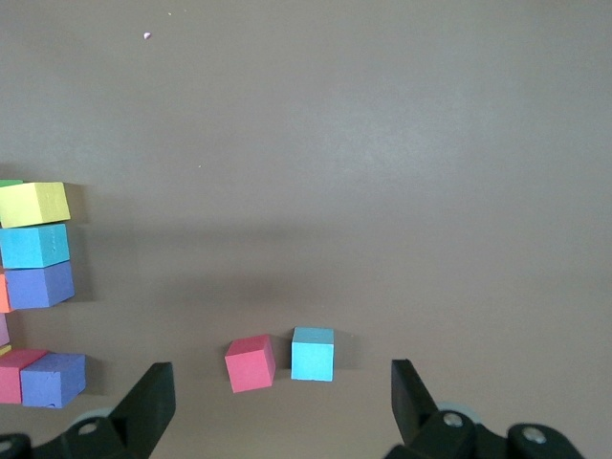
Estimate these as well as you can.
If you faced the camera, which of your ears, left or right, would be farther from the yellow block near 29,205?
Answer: Left
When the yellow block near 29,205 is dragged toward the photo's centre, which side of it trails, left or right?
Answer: Left
